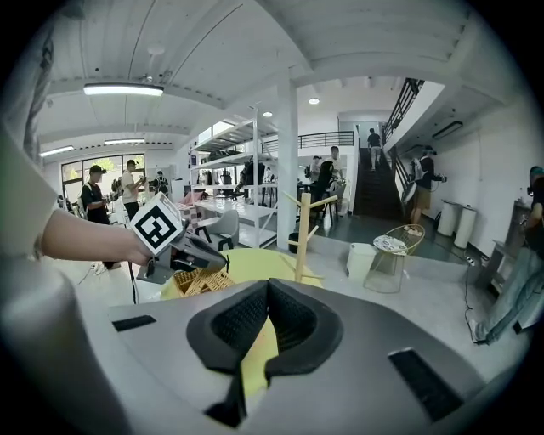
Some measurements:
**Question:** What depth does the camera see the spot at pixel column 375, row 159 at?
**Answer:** About 399.5 centimeters.

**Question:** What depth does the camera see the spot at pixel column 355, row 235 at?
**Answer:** About 182.7 centimeters.

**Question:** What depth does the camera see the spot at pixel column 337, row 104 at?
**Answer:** About 477.7 centimeters.

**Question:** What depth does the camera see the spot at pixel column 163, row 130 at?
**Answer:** About 259.6 centimeters.

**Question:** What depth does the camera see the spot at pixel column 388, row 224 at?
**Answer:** About 220.4 centimeters.

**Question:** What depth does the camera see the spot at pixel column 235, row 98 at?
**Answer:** About 202.5 centimeters.

